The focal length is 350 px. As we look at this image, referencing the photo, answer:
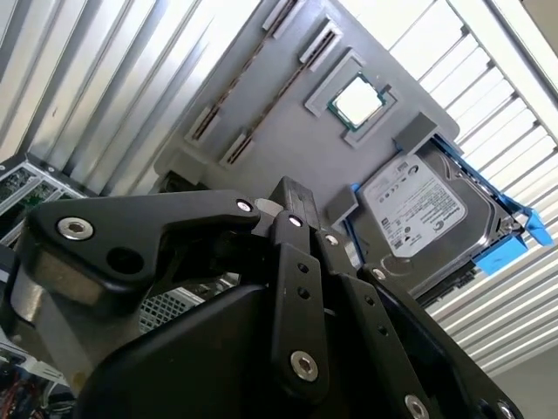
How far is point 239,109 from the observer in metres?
0.30

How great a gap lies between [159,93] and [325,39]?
0.490 ft

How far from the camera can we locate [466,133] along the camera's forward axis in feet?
1.07

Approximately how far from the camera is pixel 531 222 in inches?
7.42

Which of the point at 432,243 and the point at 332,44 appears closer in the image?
the point at 432,243

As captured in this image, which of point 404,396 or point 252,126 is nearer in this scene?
point 404,396

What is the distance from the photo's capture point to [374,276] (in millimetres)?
116

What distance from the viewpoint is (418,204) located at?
262mm

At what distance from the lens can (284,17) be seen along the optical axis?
24.7 centimetres

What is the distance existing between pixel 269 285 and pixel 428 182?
21.6cm

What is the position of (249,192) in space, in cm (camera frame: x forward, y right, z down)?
(34.6, -2.8, -1.6)

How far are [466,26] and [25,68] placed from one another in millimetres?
368

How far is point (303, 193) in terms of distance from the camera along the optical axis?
0.16 metres

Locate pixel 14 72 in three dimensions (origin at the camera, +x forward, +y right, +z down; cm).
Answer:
(29.0, -22.4, -11.6)

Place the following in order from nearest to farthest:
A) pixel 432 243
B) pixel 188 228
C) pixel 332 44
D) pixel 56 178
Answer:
1. pixel 188 228
2. pixel 432 243
3. pixel 332 44
4. pixel 56 178

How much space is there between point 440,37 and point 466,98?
61mm

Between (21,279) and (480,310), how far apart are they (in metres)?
0.52

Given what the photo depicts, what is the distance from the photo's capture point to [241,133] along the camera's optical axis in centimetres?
30.1

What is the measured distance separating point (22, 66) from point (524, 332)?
659 mm

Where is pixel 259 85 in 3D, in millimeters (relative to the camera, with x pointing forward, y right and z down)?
(292, -16, -105)

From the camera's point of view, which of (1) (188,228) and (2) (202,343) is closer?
(2) (202,343)

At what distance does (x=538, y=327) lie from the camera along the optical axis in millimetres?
471

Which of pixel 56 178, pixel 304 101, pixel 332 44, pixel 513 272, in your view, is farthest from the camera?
pixel 513 272
